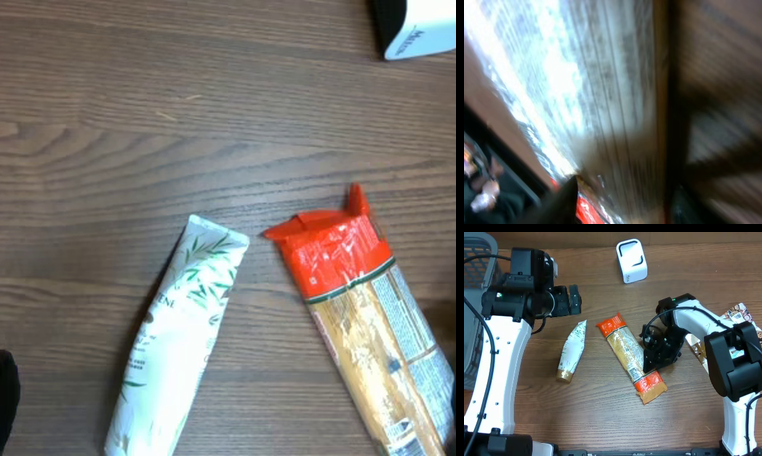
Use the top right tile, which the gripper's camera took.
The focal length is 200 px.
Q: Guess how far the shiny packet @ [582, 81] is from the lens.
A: Its depth is about 0.07 m.
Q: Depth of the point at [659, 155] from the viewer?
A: About 0.08 m.
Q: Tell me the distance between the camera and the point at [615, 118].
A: It's roughly 0.07 m from the lens.
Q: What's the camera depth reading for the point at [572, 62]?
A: The depth is 0.07 m.
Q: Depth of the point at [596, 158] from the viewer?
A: 0.09 m from the camera.
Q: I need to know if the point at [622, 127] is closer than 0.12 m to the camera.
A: yes
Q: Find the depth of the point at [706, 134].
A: The camera is 0.07 m from the point at [706, 134].
